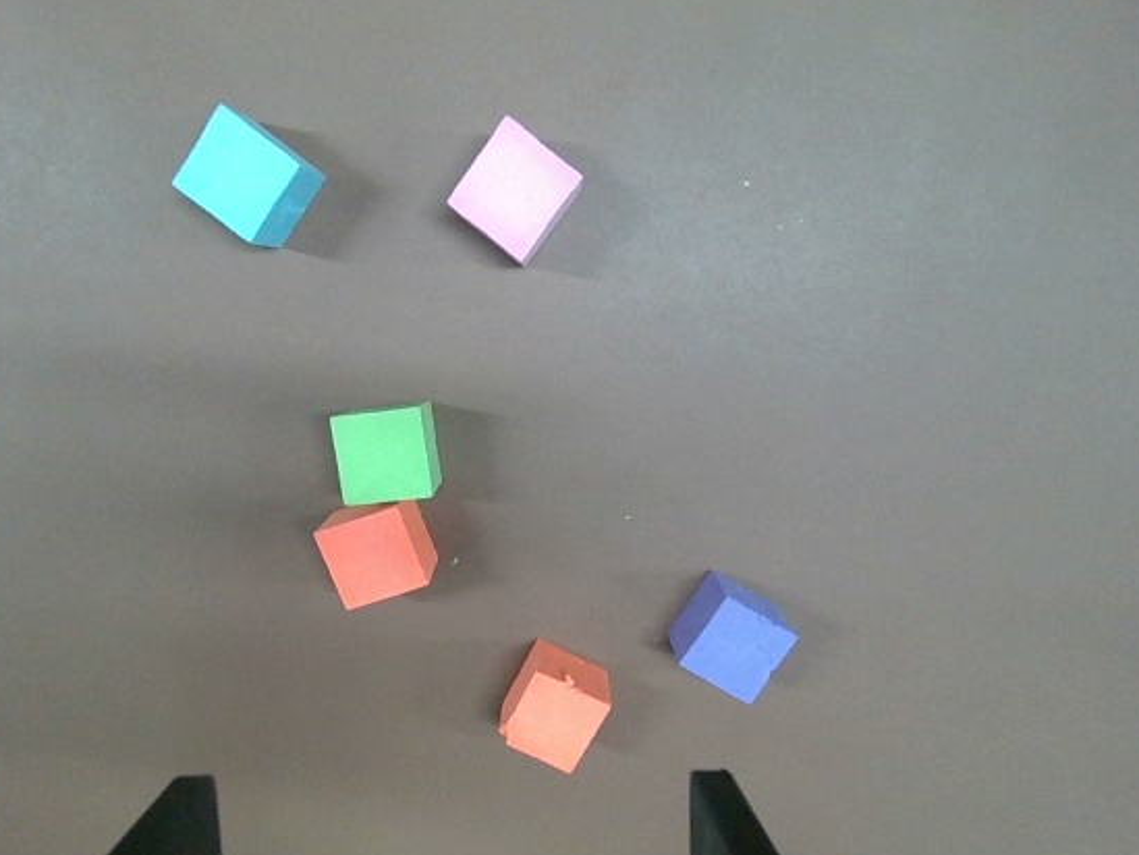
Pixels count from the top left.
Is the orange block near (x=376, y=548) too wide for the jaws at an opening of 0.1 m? no
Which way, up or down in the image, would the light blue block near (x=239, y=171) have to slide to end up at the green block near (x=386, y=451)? down
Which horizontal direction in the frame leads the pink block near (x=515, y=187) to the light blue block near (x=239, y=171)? left
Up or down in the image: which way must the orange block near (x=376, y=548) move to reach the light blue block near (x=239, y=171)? up
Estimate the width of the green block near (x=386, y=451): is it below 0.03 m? no
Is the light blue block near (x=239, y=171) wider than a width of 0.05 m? yes
